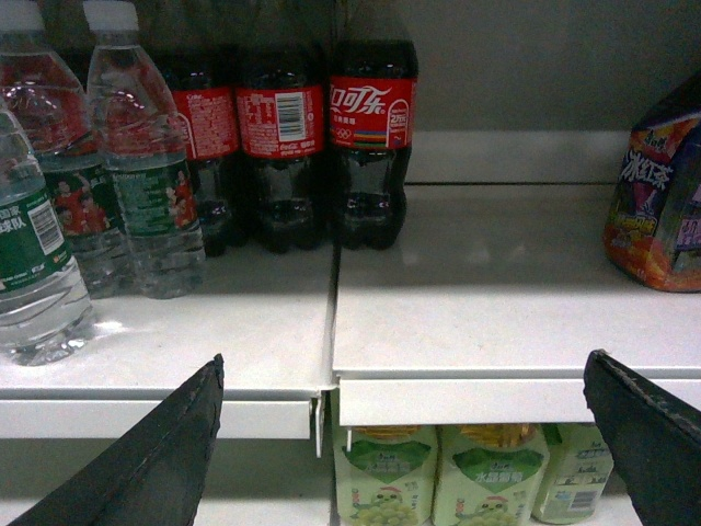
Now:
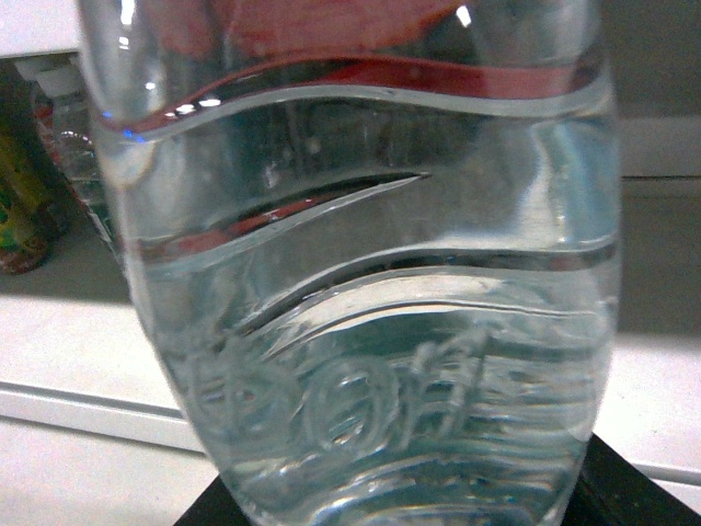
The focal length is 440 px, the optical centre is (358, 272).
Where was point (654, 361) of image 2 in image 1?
[477, 298]
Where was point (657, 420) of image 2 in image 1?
[480, 338]
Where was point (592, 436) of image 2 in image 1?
on the gripper
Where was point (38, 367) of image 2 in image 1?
out of view
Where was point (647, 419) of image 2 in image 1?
[472, 338]
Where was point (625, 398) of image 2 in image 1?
[455, 325]
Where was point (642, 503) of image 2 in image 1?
on the gripper
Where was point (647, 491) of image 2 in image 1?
on the gripper
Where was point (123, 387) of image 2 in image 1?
out of view
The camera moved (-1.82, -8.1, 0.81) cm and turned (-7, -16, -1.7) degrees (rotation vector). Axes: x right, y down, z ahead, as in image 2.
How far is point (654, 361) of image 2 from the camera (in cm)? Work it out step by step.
In image 1: (477, 298)
Lens distortion: small
Corrected for the turn = (477, 298) rotated by (7, 16, 1.7) degrees = (624, 250)
Shift in y = 250 - 361 = -111 px
Pixels from centre = 250 - 272 = -22 px
Depth = (focal length · move down - pixels from centre · move ahead) / shift = (440 · (-8.1) - (-22) · 0.81) / (-111) = (-3564 - (-17.82)) / (-111) = -3546.18 / (-111) = 31.9 cm
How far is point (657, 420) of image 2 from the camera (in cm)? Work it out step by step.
In image 1: (480, 338)
Lens distortion: small
Corrected for the turn = (480, 338) rotated by (7, 16, 1.7) degrees = (624, 294)
Shift in y = 294 - 420 = -126 px
Pixels from centre = 294 - 272 = 22 px
Depth = (focal length · move down - pixels from centre · move ahead) / shift = (440 · (-8.1) - 22 · 0.81) / (-126) = (-3564 - 17.82) / (-126) = -3581.82 / (-126) = 28.4 cm
